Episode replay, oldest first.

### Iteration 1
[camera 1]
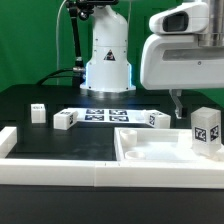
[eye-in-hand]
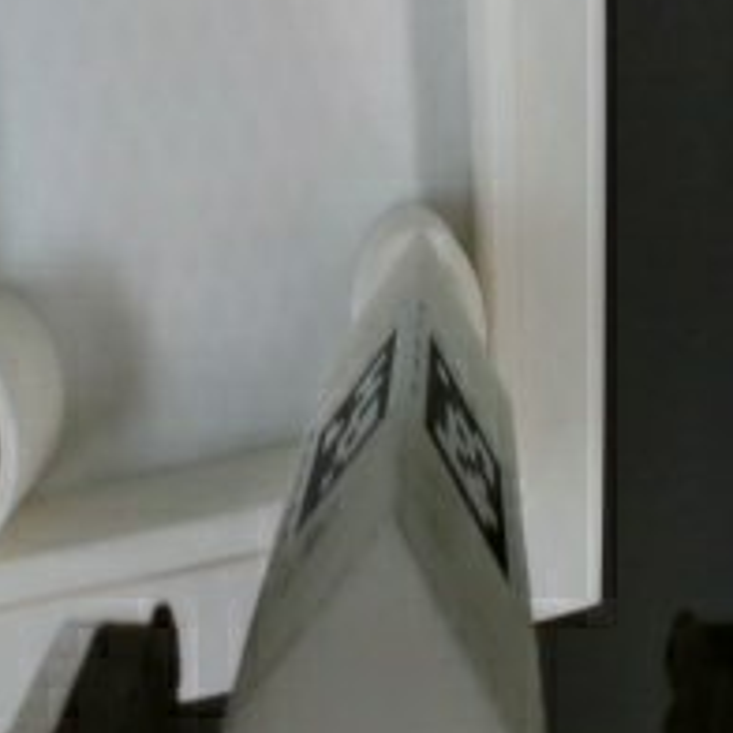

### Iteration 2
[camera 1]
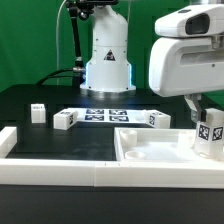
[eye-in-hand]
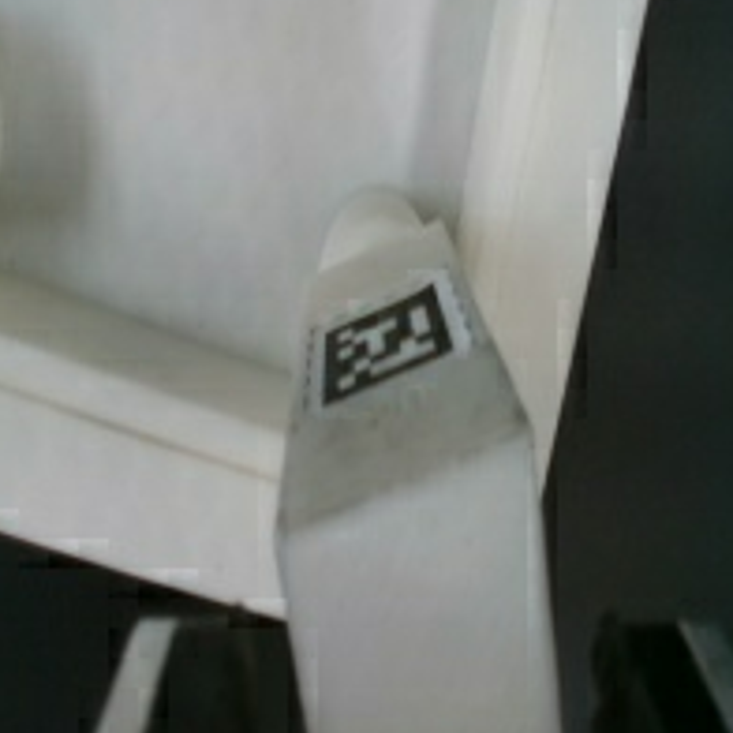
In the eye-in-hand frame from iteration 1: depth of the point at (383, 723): 0.076 m
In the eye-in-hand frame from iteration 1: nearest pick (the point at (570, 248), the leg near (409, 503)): The leg near (409, 503)
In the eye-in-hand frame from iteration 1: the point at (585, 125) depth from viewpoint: 0.136 m
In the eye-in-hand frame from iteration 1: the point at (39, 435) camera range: 0.154 m
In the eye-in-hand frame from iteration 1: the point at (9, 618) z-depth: 0.150 m
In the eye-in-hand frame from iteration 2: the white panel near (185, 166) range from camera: 0.154 m
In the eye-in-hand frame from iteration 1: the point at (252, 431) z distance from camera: 0.171 m
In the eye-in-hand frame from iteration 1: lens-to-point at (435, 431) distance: 0.092 m
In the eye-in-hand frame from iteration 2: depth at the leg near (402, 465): 0.070 m
